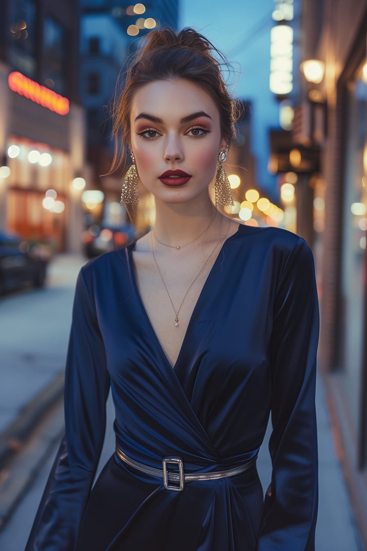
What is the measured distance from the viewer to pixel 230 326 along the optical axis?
4.81 ft

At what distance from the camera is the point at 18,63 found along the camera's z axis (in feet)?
82.8

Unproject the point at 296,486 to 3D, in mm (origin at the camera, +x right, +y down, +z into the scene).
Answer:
(282, 526, 1438)

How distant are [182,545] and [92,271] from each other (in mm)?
784

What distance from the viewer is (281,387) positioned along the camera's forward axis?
1517mm

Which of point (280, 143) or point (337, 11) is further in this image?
point (280, 143)

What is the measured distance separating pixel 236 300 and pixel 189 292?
0.18 meters

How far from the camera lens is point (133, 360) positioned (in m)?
1.54

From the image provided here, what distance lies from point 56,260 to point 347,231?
2165 centimetres

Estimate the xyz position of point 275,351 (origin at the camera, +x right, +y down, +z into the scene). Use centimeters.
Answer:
(24, 20, 152)

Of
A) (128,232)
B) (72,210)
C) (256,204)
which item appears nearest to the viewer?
(128,232)

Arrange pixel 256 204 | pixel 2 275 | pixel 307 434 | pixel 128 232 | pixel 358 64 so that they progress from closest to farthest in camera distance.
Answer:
pixel 307 434
pixel 358 64
pixel 2 275
pixel 128 232
pixel 256 204

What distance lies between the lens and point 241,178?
2219mm

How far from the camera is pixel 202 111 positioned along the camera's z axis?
1.53 meters

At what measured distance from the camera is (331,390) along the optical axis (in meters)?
5.80

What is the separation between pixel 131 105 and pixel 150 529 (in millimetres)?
1146

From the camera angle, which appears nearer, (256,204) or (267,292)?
(267,292)

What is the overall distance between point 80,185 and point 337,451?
96.9 feet

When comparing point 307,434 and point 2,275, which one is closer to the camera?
point 307,434

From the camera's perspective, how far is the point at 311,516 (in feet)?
4.66

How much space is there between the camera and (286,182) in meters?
29.6

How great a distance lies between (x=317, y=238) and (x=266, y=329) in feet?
144

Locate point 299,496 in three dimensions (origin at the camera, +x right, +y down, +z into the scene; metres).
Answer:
(0.29, 0.55, 1.43)
